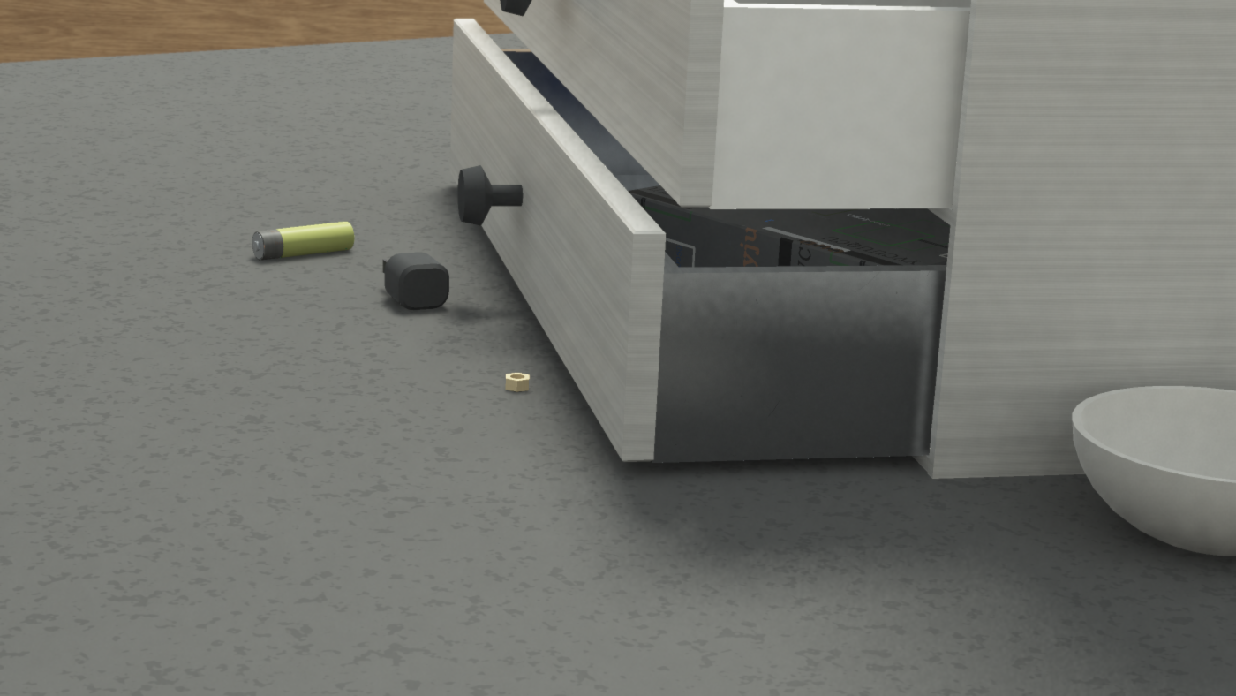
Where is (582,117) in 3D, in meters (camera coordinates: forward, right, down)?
(1.282, -0.020, -0.131)

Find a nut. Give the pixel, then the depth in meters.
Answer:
(517,382), 0.935 meters

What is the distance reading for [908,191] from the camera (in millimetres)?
835

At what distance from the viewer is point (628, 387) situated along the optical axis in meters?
0.833

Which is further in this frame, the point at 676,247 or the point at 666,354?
the point at 676,247

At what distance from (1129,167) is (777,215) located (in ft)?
0.519

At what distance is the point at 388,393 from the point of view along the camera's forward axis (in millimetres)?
927

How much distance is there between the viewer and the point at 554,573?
0.755 metres

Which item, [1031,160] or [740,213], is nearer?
[1031,160]

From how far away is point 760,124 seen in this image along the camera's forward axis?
0.815 meters

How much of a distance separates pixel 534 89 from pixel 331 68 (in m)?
0.584

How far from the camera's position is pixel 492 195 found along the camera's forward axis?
1042 mm

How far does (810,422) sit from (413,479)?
5.93 inches

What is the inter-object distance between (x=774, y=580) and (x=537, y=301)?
0.288 meters

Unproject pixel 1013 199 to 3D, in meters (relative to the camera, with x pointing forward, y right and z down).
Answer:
(0.833, 0.145, -0.055)

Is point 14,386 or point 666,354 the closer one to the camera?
point 666,354

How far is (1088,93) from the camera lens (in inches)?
32.54

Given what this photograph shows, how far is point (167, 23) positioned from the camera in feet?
15.353
